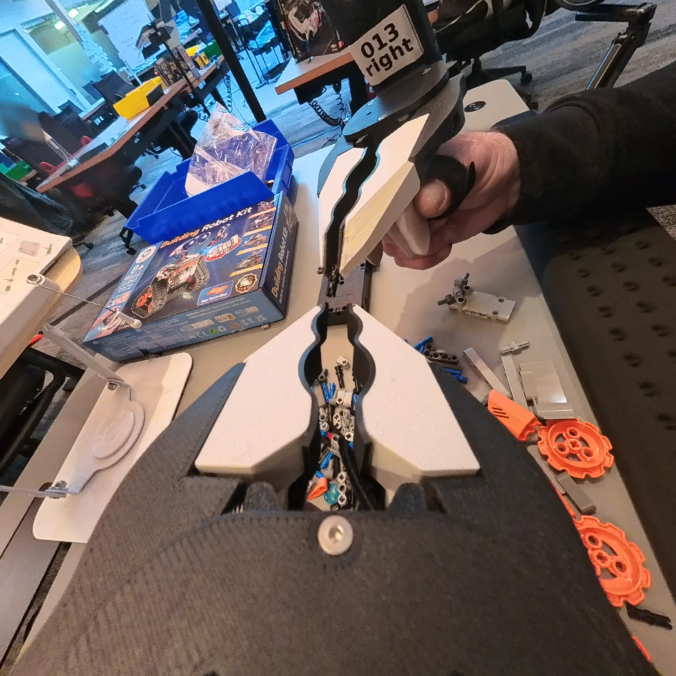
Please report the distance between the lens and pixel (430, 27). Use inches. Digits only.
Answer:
6.8
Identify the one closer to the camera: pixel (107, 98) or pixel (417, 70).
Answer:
pixel (417, 70)
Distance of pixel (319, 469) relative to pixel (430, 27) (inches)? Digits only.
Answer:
12.8
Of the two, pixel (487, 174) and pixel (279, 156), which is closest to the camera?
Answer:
pixel (487, 174)
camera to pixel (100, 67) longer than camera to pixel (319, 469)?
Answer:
Yes
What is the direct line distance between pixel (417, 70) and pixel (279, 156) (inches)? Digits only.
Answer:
19.7
